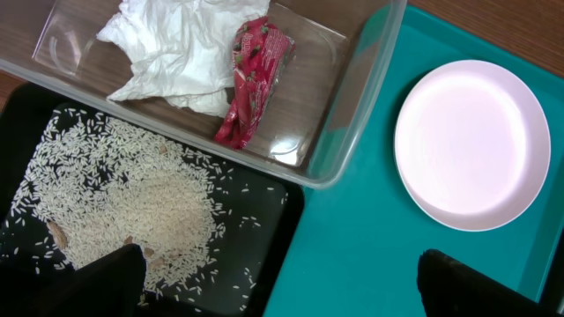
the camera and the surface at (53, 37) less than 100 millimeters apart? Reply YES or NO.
NO
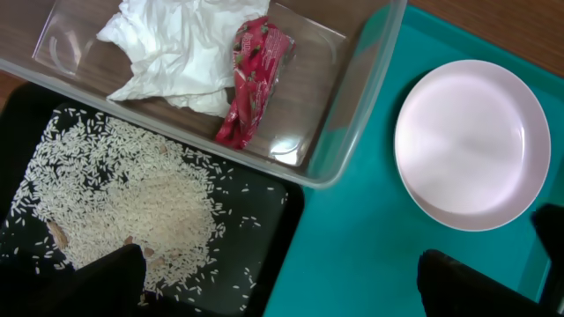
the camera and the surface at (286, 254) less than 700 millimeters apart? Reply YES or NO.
YES
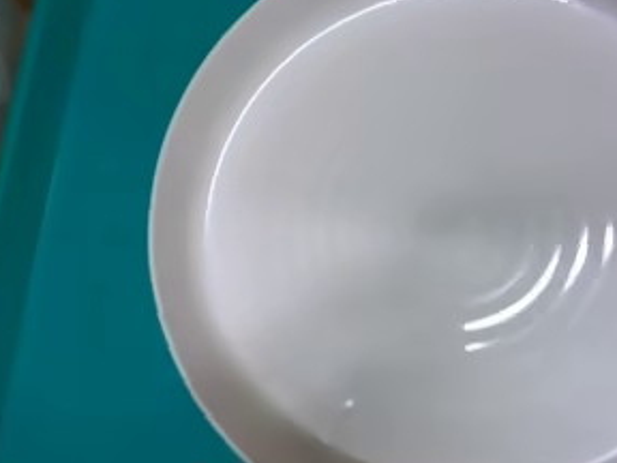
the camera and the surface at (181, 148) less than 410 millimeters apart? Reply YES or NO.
YES
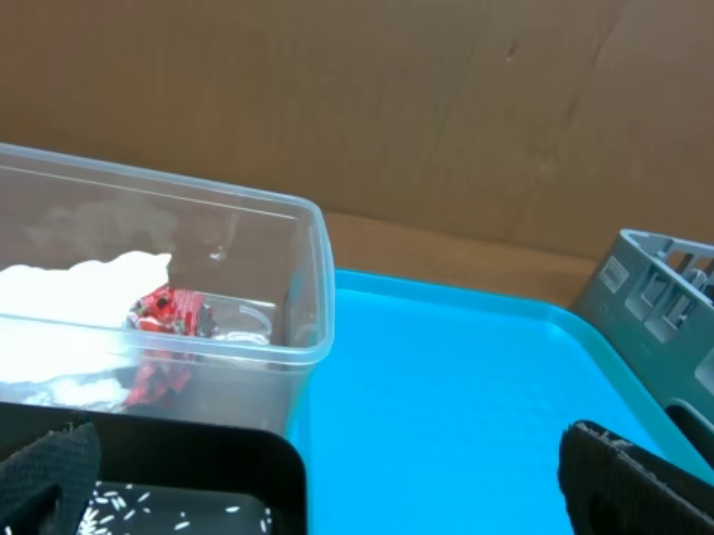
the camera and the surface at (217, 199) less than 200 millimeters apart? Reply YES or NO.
NO
